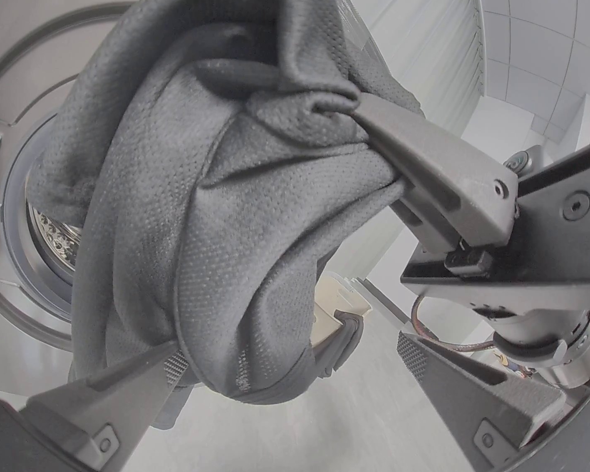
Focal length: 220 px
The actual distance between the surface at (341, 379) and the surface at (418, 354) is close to 104cm.
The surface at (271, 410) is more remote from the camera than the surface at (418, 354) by 50cm.
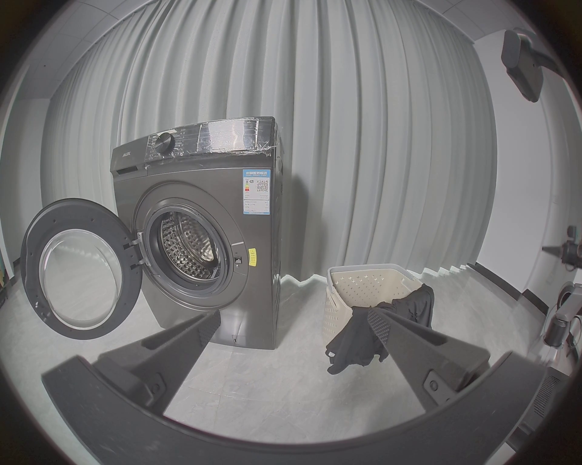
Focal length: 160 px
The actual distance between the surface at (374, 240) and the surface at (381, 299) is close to 47cm.
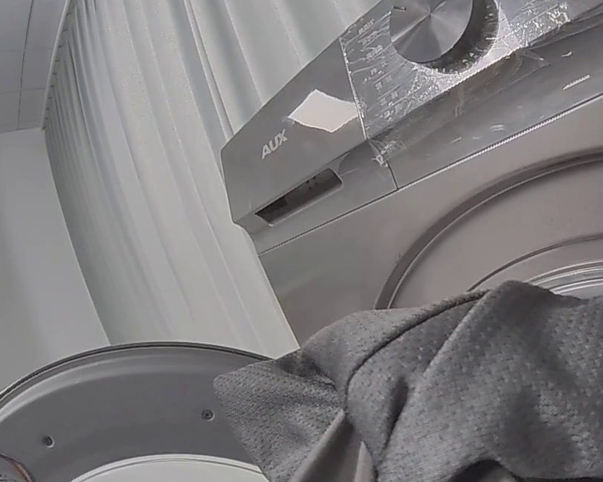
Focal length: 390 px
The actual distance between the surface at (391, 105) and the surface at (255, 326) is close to 133cm.
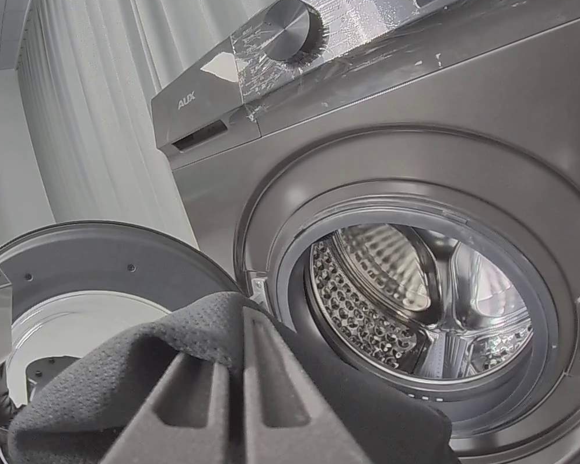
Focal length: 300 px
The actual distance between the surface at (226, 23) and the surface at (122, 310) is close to 93cm.
